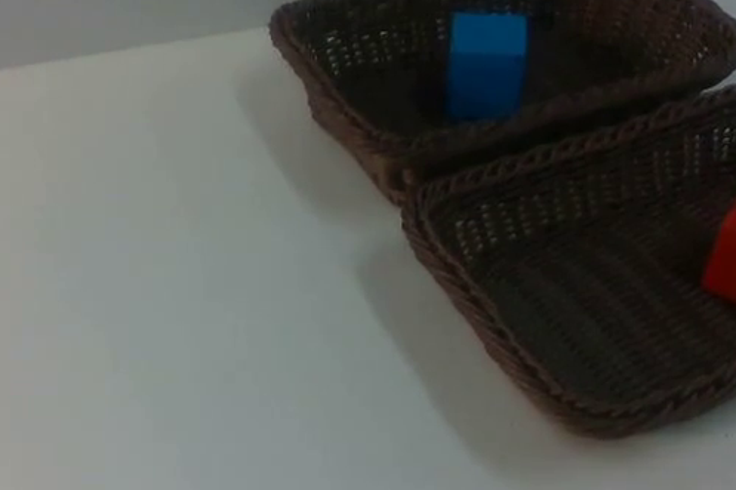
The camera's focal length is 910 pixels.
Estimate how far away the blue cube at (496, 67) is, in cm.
59.5
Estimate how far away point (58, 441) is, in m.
0.480
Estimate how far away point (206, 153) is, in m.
0.642
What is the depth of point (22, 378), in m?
0.509
